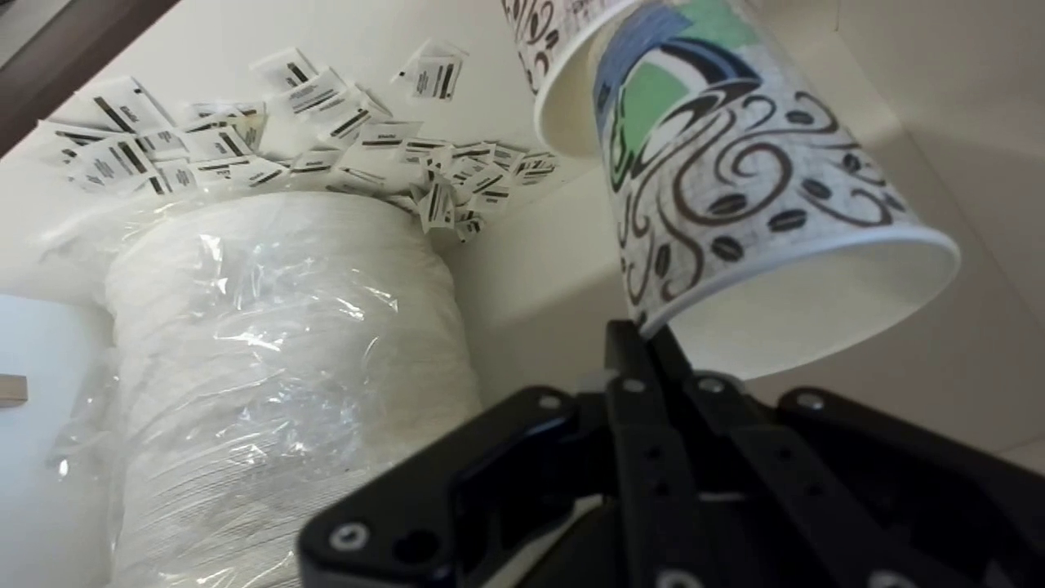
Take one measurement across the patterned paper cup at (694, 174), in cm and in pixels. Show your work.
True size ≈ 12.0 cm
Edges: (597, 68), (850, 345)
Size in pixels = sqrt((850 - 597)^2 + (345 - 68)^2) = 375 px
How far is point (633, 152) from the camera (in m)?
0.17
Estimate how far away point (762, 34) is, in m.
0.18
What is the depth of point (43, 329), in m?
0.40
